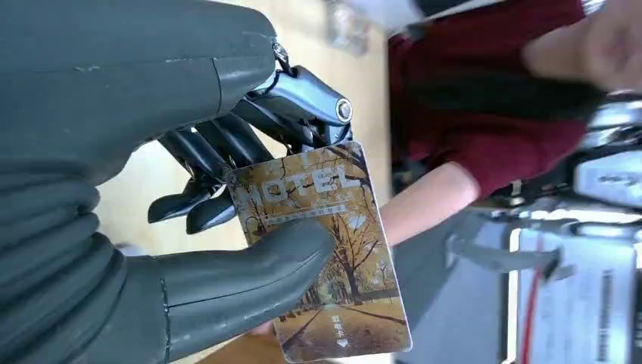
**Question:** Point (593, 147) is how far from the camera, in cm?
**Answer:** Somewhere near 117.2 cm.

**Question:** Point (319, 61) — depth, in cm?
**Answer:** Its depth is about 37.5 cm.

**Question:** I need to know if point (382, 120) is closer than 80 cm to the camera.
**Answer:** yes

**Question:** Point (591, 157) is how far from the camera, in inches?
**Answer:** That's 46.2 in.

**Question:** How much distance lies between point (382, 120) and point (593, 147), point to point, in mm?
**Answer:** Approximately 1118 mm.

